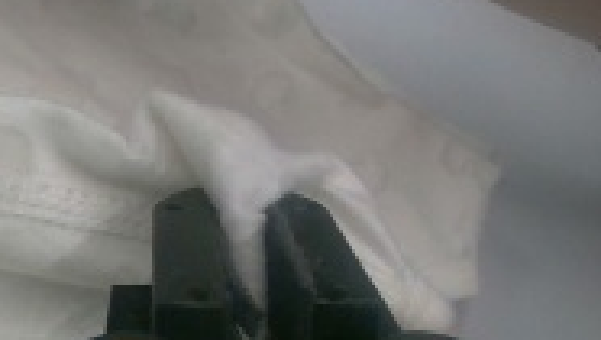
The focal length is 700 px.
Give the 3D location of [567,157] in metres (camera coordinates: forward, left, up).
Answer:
(0.292, -0.098, 0.004)

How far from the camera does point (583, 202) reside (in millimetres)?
275

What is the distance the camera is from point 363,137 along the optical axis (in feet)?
0.711

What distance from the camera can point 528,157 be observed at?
28.1cm

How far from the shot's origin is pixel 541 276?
9.42 inches

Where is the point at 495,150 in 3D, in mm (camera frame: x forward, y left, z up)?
(274, -68, 6)

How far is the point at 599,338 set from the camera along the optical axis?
23.1 cm

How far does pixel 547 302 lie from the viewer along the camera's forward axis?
0.232 meters

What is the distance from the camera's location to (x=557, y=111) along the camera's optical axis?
1.019 ft

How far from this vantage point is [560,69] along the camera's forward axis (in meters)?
0.335

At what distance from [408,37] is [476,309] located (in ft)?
0.418

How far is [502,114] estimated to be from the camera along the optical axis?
0.961 feet

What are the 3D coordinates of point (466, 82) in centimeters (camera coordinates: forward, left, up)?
(29.8, -6.3, 3.3)
